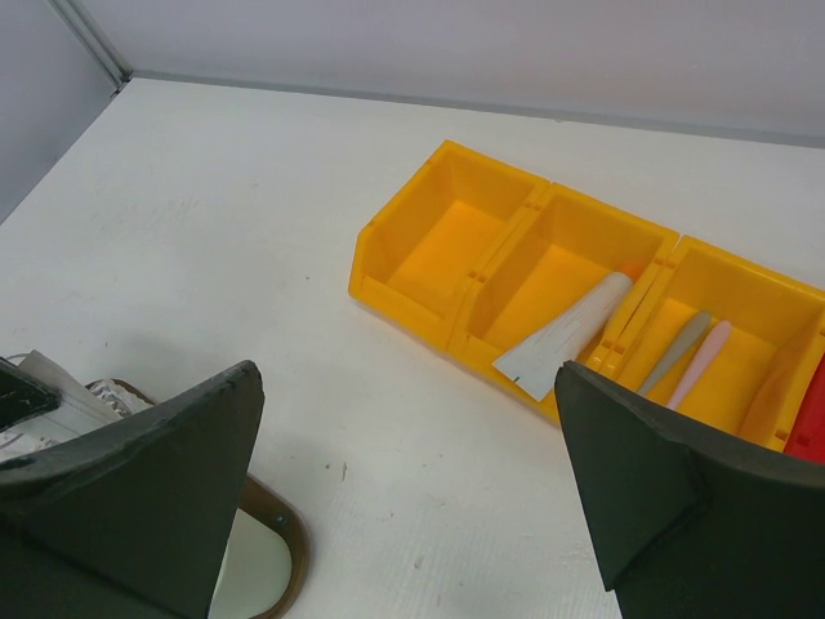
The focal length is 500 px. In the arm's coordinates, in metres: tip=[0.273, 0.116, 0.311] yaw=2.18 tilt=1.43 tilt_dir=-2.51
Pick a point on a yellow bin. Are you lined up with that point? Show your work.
Yellow bin: at (426, 219)
Going straight down, the gripper lands at: (474, 524)
Gap right in the picture ≈ -0.031 m
Gap up in the picture ≈ 0.296 m
Picture right, in the arm's axes = (cos(yaw), sin(yaw)) = (cos(2.18), sin(2.18)) = (-0.572, 0.820)
Picture up, in the arm's axes = (-sin(yaw), cos(yaw)) = (-0.820, -0.572)
Move = gap right * picture right + gap up * picture up = -0.031 * (-0.572, 0.820) + 0.296 * (-0.820, -0.572) = (-0.225, -0.195) m
Goal = tip + move = (0.273, 0.116) + (-0.225, -0.195) = (0.048, -0.079) m
Distance to move = sqrt((-0.225)^2 + (-0.195)^2) = 0.298 m
Lined up (within 0.02 m)? 0.298 >= 0.02, so no
